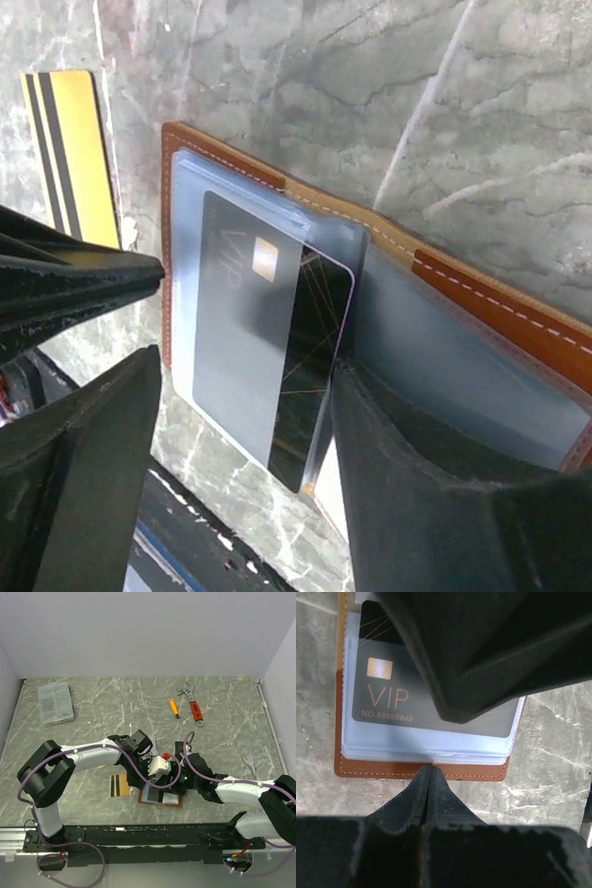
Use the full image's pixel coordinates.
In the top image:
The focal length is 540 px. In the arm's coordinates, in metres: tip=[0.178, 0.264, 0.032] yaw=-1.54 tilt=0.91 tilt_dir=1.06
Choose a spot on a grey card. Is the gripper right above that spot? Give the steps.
Grey card: pixel (262, 321)
Going straight down, the gripper lands at: (271, 347)
Offset right in the picture ≈ -0.004 m
Offset up in the picture ≈ 0.007 m
Picture right, in the arm's axes = (cos(yaw), sin(yaw)) = (cos(-1.54), sin(-1.54)) = (0.031, -1.000)
Picture up, in the arm's axes = (-sin(yaw), cos(yaw)) = (1.000, 0.031)
Move = offset right * picture right + offset up * picture up = -0.004 * (0.031, -1.000) + 0.007 * (1.000, 0.031) = (0.007, 0.004) m
New position = tip + move = (0.178, 0.264) + (0.007, 0.004) = (0.185, 0.268) m
Distance to move = sqrt(0.007^2 + 0.004^2) = 0.008 m
Lined up (within 0.02 m)? 0.008 < 0.02, so yes
